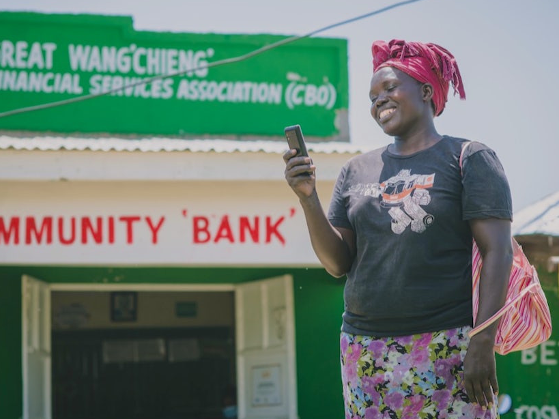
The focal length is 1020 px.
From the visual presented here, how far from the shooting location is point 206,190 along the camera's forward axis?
8363 mm

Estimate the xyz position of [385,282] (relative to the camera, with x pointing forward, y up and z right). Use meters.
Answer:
(2.79, -0.20, 0.29)

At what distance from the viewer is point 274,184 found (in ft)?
27.6

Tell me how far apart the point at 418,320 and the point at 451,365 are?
146mm

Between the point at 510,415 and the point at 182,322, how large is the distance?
535 cm

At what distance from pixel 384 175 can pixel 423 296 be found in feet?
1.26

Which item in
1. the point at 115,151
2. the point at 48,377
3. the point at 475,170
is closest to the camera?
the point at 475,170

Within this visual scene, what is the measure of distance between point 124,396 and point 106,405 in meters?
0.27

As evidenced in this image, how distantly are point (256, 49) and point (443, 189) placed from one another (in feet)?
25.8

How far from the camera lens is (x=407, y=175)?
113 inches

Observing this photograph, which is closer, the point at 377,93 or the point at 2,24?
the point at 377,93

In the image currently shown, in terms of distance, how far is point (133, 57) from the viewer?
1032 centimetres

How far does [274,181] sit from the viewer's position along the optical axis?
8.28 metres

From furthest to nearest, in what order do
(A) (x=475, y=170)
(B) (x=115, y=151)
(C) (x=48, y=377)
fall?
(C) (x=48, y=377) → (B) (x=115, y=151) → (A) (x=475, y=170)

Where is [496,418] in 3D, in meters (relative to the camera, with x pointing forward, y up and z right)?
(2.79, -0.57, 0.59)

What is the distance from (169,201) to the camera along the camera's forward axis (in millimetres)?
8306

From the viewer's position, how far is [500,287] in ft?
8.78

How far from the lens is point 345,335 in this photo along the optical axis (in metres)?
2.92

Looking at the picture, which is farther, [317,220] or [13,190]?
[13,190]

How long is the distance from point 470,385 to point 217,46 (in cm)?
813

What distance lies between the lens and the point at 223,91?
33.6ft

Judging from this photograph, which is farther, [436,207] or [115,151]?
[115,151]

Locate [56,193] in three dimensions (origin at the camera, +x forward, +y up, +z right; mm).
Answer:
(8206, 129, -1792)
